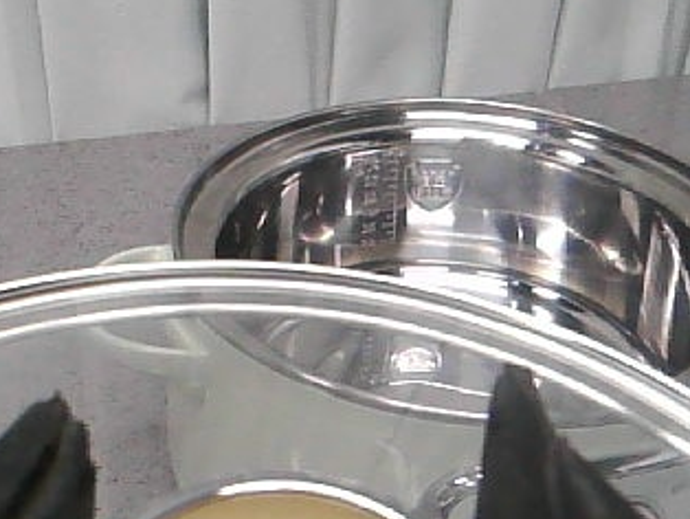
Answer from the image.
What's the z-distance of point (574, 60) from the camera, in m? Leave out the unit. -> 0.886
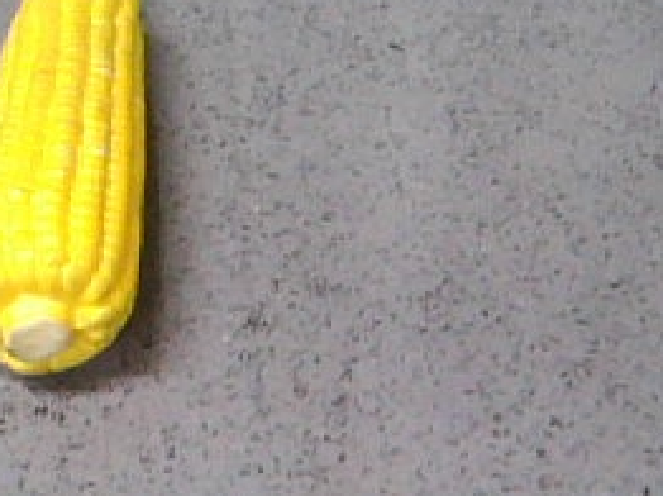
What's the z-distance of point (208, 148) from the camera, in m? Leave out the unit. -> 0.404
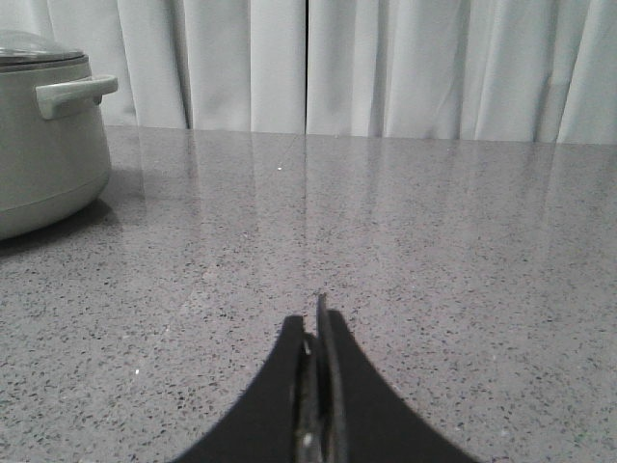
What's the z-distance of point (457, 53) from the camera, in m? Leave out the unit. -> 0.702
